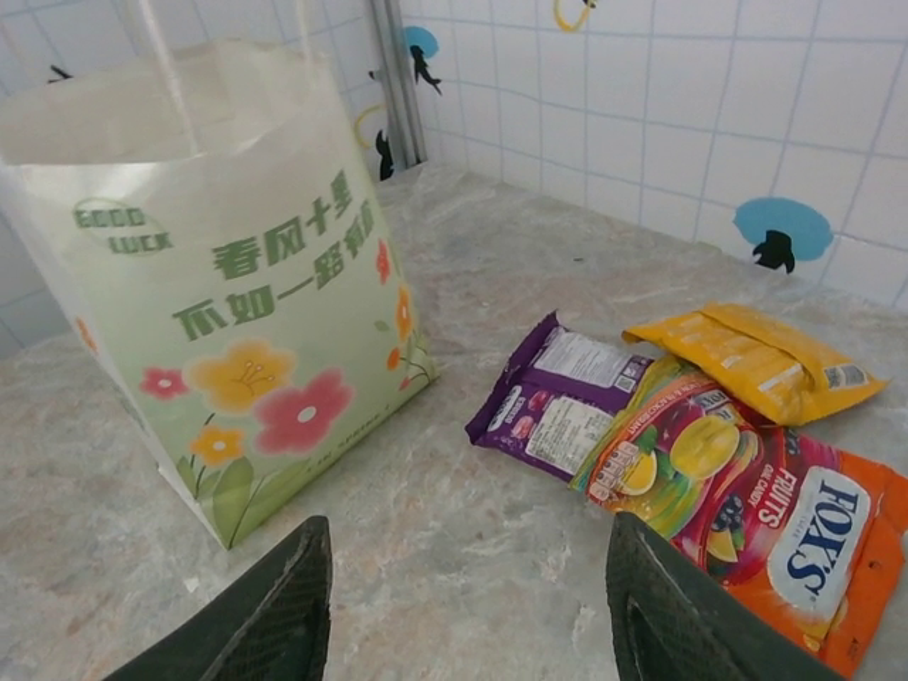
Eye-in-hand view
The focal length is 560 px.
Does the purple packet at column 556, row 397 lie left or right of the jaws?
It's right for the purple packet at column 556, row 397.
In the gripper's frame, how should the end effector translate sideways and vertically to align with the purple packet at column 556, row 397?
Shift 63 mm to the right and 135 mm down.
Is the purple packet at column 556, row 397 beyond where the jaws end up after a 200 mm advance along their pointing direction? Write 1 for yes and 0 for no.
1
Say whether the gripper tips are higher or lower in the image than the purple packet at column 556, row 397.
In the image, the gripper tips appear lower than the purple packet at column 556, row 397.
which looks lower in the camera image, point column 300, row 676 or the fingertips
In the camera image, point column 300, row 676 appears lower than the fingertips.
